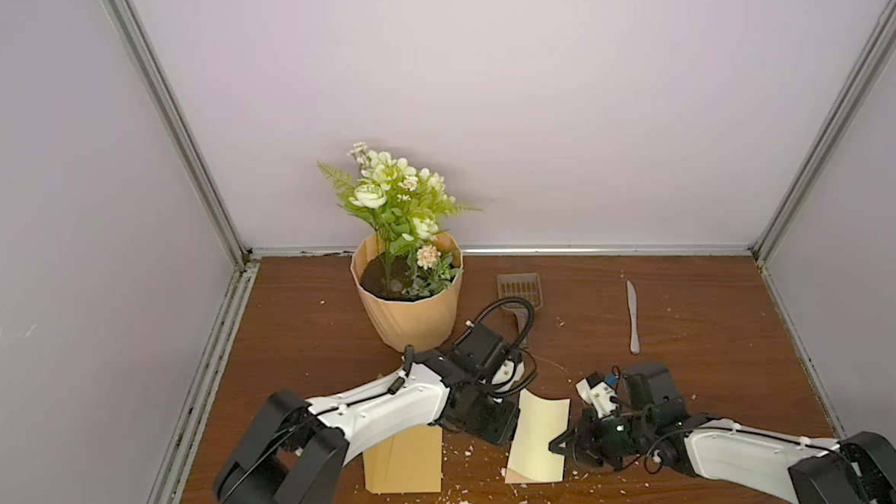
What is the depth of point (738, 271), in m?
1.222
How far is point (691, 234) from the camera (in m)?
1.243
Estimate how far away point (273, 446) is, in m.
0.540
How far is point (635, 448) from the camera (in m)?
0.777
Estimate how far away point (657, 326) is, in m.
1.111
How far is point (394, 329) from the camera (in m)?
0.981
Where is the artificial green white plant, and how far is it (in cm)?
(407, 214), 87.8 cm
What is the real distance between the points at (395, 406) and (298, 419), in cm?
10.3
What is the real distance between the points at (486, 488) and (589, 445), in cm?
20.6
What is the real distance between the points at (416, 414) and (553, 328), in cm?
54.1
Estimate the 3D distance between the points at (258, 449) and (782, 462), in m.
0.491
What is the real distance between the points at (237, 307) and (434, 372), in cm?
69.2
